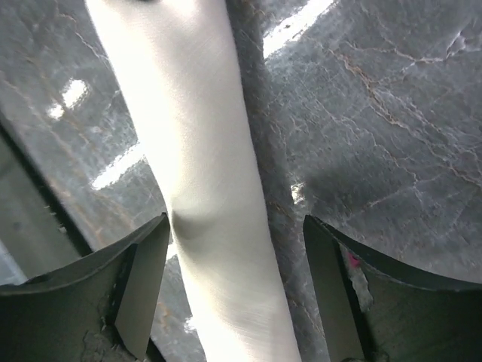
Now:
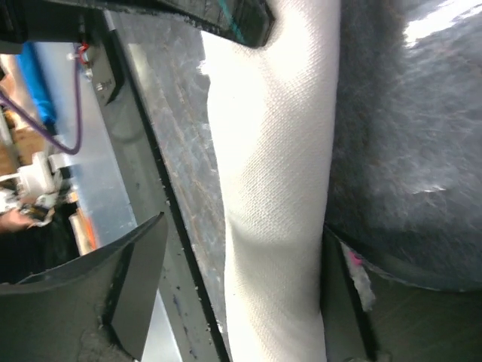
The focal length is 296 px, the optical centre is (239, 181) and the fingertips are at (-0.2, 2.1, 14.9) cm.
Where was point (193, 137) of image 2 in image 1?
[83, 145]
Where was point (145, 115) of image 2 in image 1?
[13, 140]
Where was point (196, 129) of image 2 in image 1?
[85, 135]
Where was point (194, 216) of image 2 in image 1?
[99, 229]
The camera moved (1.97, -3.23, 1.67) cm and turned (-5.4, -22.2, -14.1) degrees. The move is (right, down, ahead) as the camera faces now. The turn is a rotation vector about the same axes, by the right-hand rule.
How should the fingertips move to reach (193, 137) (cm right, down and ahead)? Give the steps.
Same point in image 1: (83, 145)
Lens distortion: small
Without the rotation = (83, 145) rotated by (5.4, 22.2, 14.1) degrees = (223, 101)
Parallax in y = 101 - 137 = -36 px
Pixels from centre = 101 - 181 = -80 px
Depth = (focal length * move down - pixels from centre * move ahead) / parallax = (296 * (-3.23) - (-80) * 1.67) / (-36) = (-956.08 - (-133.6)) / (-36) = -822.48 / (-36) = 22.8 cm
Right of the camera = (x - centre x) * depth / focal length = (193 - 239) * 22.8 / 296 = -3.5 cm
Down from the camera = (y - centre y) * depth / focal length = (137 - 181) * 22.8 / 296 = -3.4 cm
Offset = (right, down, depth) - fingertips = (-3.5, -3.4, 22.8) - (-0.2, 2.1, 14.9) = (-3.3, -5.5, 7.9) cm
Between the fingers? no
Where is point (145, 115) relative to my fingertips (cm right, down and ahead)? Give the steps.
Same point in image 1: (13, 140)
Lens distortion: small
Without the rotation = (13, 140) rotated by (5.4, 22.2, 14.1) degrees = (171, 87)
Parallax in y = 87 - 115 = -28 px
Pixels from centre = 87 - 181 = -94 px
Depth = (focal length * move down - pixels from centre * move ahead) / parallax = (296 * (-3.23) - (-94) * 1.67) / (-28) = (-956.08 - (-156.98)) / (-28) = -799.1 / (-28) = 28.5 cm
Right of the camera ~ -9.1 cm
Down from the camera ~ -6.5 cm
Offset = (right, down, depth) - fingertips = (-9.1, -6.5, 28.5) - (-0.2, 2.1, 14.9) = (-8.9, -8.6, 13.6) cm
Between the fingers? no
